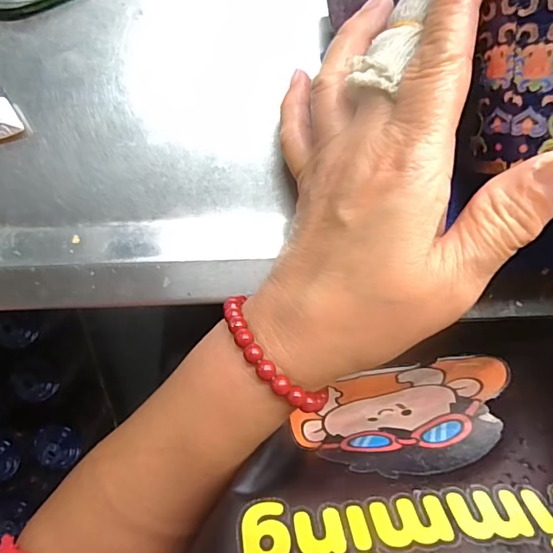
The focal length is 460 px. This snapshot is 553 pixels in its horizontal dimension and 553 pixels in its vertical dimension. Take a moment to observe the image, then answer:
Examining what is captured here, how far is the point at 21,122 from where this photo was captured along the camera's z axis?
0.749ft

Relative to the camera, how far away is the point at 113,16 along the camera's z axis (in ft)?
0.756

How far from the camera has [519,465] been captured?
191mm

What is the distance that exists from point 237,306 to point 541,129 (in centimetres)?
12.7

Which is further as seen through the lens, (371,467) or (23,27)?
(23,27)

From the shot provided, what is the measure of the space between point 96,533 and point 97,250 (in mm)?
139

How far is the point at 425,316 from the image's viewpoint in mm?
162

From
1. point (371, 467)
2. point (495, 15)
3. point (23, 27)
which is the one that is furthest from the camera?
point (23, 27)

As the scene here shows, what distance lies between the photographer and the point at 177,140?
0.785 feet

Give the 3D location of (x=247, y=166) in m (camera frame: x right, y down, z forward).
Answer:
(-0.016, -0.059, 0.245)

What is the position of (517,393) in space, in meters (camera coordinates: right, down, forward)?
(0.109, 0.053, 0.228)

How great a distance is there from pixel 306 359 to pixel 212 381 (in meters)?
0.044

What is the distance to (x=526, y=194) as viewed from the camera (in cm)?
15.5

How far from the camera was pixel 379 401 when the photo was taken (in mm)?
263

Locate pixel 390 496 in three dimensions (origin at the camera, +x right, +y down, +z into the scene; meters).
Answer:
(0.041, 0.081, 0.180)

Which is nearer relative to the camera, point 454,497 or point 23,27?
point 454,497

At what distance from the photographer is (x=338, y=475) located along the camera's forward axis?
0.630 ft

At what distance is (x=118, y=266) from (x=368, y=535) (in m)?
0.162

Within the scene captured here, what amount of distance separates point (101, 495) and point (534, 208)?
220 millimetres

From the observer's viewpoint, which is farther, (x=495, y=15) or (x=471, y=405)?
(x=471, y=405)

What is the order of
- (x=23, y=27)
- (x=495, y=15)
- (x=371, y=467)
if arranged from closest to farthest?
(x=495, y=15) < (x=371, y=467) < (x=23, y=27)

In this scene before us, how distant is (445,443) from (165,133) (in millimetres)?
199

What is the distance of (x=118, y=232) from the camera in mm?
238
